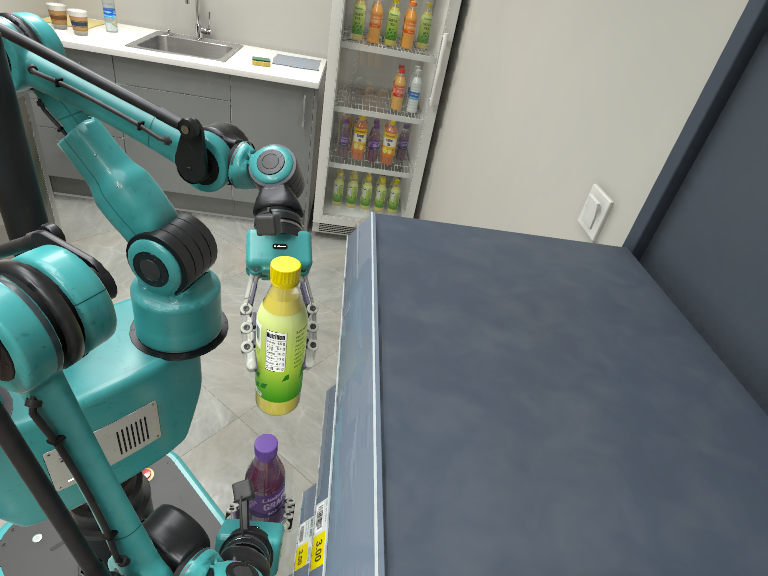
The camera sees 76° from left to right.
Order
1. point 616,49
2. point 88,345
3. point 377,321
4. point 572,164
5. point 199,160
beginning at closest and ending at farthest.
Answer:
point 88,345
point 377,321
point 199,160
point 616,49
point 572,164

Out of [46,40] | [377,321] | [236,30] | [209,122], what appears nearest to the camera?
[377,321]

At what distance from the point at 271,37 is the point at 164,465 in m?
2.558

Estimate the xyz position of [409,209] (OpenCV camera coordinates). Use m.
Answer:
(0.153, -0.472, 2.939)

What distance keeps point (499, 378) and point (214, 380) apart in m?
1.749

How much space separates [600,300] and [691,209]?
0.192 m

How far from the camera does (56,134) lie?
269.4 centimetres

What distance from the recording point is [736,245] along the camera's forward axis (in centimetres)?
58.0

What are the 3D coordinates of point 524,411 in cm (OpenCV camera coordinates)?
(12.7, 11.1, 44.1)

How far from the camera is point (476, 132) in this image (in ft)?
6.307

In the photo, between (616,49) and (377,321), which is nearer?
(377,321)

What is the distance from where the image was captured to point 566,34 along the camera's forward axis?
120.4 cm

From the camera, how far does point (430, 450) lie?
1.277ft

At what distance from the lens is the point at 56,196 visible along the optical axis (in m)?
2.942

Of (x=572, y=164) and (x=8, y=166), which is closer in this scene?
(x=8, y=166)

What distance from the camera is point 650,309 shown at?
2.033 feet

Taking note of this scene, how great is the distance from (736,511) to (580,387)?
0.149 metres

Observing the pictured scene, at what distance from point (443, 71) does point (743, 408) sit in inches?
92.34

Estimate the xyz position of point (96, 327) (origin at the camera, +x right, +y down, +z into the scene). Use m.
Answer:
(-0.243, 0.033, 0.413)

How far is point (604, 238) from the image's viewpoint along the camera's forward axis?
928mm

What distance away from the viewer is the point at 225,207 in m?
3.045

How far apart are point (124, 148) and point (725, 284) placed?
2961mm

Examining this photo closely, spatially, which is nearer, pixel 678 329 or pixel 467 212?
pixel 678 329
